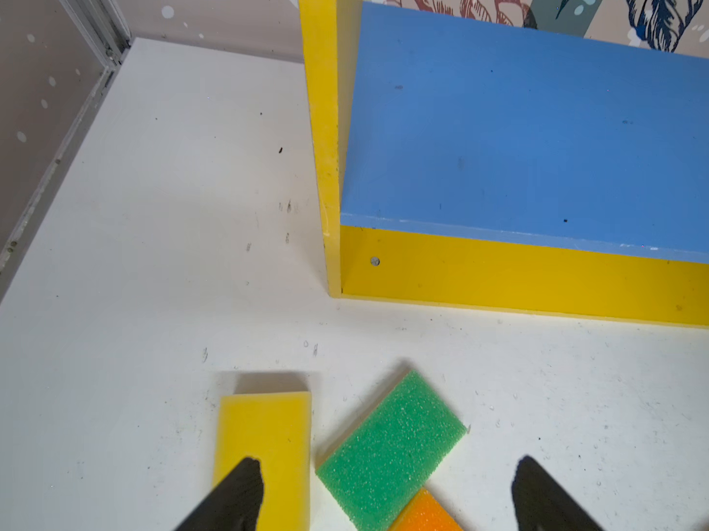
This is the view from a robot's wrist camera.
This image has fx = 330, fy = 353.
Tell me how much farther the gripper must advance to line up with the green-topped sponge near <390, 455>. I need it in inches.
4.7 in
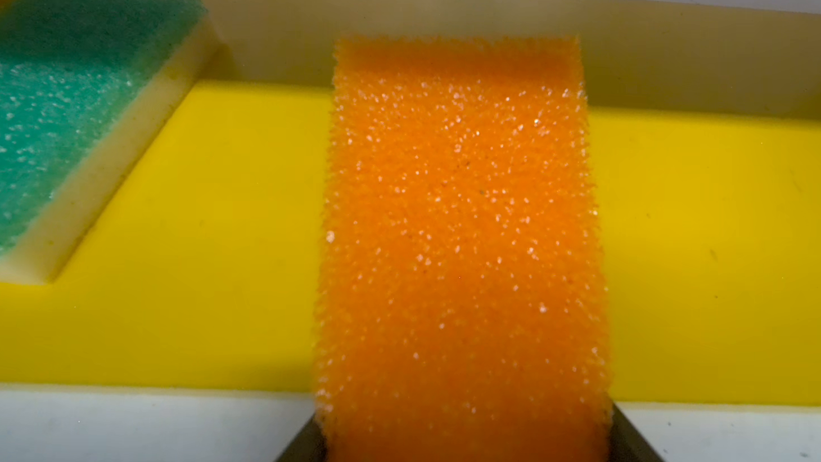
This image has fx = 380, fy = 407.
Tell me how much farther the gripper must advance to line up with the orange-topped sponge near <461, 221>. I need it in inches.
0.7 in
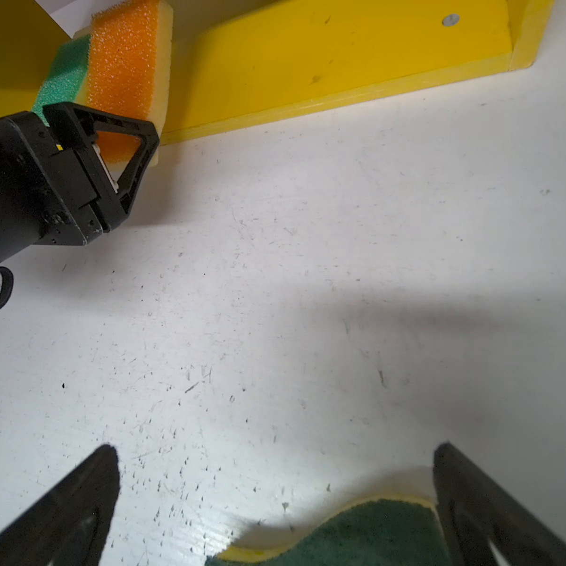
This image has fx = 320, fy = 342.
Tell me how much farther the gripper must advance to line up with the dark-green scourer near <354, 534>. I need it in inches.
0.5 in
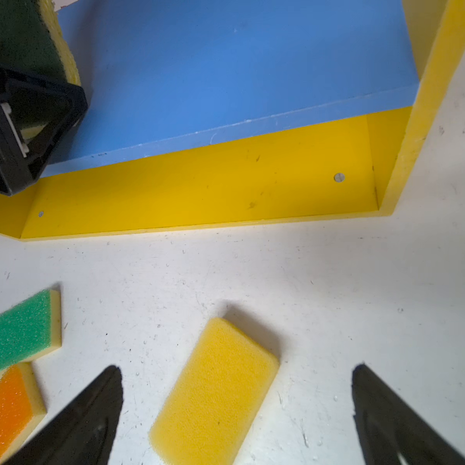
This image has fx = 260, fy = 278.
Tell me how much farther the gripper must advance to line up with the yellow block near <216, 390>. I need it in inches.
3.1 in
